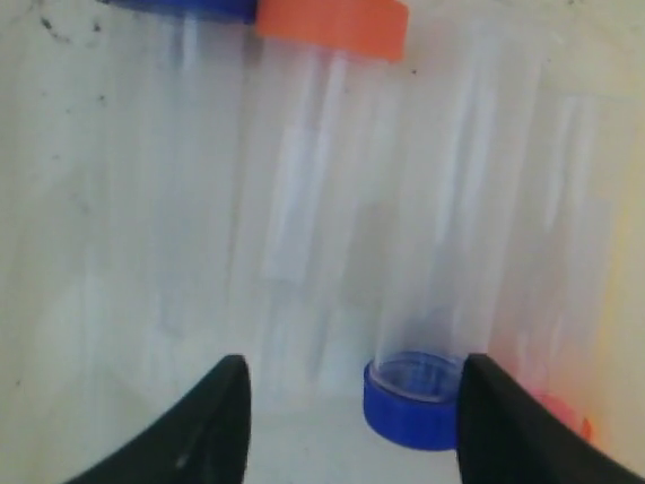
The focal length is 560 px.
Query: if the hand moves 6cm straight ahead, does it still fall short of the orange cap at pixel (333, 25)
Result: No
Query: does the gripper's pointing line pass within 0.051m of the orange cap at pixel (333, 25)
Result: No
